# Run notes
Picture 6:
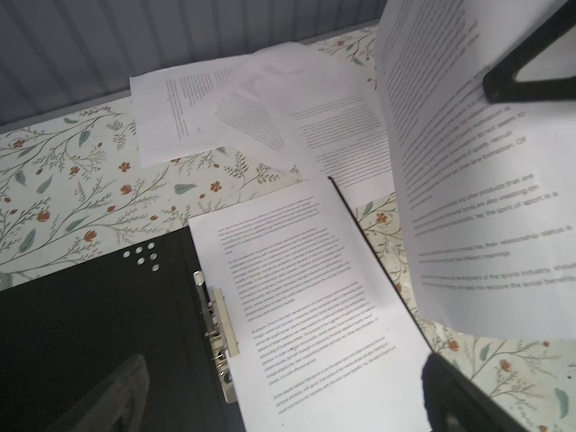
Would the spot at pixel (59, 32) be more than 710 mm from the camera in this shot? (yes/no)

No.

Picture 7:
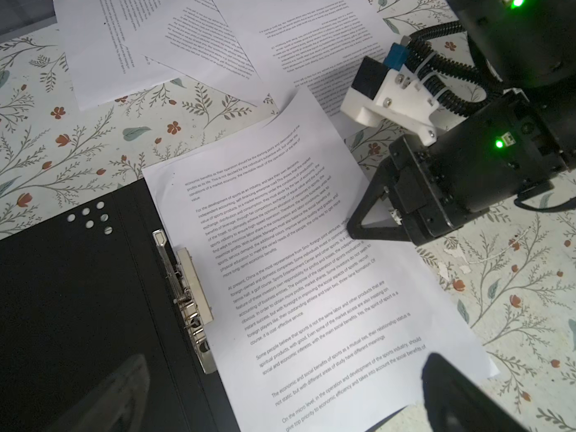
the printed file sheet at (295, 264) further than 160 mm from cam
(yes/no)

Yes.

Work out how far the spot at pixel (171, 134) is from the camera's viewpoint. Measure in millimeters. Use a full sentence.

In camera coordinates, the spot at pixel (171, 134) has a depth of 331 mm.

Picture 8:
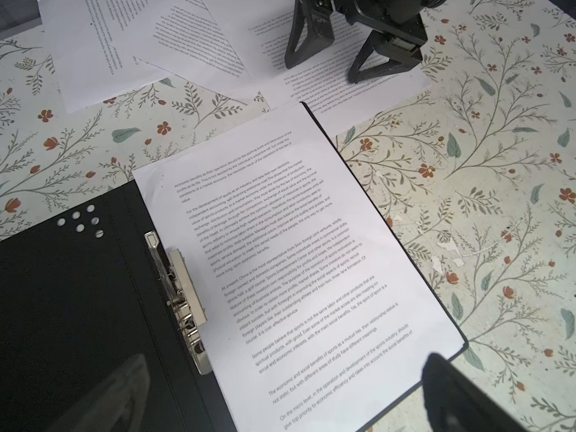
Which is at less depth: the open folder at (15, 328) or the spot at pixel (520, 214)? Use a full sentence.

From the camera's viewpoint, the closer of the open folder at (15, 328) and the spot at pixel (520, 214) is the open folder at (15, 328).

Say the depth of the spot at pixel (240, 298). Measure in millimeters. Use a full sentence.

The range from the camera to the spot at pixel (240, 298) is 271 mm.

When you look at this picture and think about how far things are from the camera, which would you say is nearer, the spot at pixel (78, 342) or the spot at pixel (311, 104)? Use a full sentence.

From the camera's viewpoint, the closer of the spot at pixel (78, 342) and the spot at pixel (311, 104) is the spot at pixel (78, 342).

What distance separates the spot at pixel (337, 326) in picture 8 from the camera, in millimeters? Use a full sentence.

Along the camera's viewing axis, the spot at pixel (337, 326) in picture 8 is 267 mm out.

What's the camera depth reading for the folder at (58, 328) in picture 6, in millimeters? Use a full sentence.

The image puts the folder at (58, 328) in picture 6 at a depth of 307 mm.

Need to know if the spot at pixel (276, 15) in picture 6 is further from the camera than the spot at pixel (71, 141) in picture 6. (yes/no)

Yes.

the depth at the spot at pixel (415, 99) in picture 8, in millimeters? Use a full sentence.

The range from the camera to the spot at pixel (415, 99) in picture 8 is 362 mm.

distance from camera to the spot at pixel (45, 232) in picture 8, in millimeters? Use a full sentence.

The image puts the spot at pixel (45, 232) in picture 8 at a depth of 281 mm.

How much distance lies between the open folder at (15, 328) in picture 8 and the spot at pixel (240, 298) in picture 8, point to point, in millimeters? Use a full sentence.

A string stretched from the open folder at (15, 328) in picture 8 to the spot at pixel (240, 298) in picture 8 would measure 205 mm.

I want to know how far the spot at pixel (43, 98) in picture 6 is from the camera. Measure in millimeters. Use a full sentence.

In camera coordinates, the spot at pixel (43, 98) in picture 6 has a depth of 464 mm.

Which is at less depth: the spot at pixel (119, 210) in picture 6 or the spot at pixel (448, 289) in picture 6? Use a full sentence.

The nearer to the camera, of the spot at pixel (119, 210) in picture 6 and the spot at pixel (448, 289) in picture 6, is the spot at pixel (448, 289) in picture 6.

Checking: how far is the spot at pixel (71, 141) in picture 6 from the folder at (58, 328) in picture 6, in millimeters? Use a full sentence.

The folder at (58, 328) in picture 6 lies at a distance from the spot at pixel (71, 141) in picture 6 of about 272 mm.

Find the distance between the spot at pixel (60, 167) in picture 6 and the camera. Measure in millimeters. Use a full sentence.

From the look of it, the spot at pixel (60, 167) in picture 6 is 407 mm from the camera.

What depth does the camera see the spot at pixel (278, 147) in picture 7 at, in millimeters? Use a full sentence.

The z-distance from the camera to the spot at pixel (278, 147) in picture 7 is 330 mm.

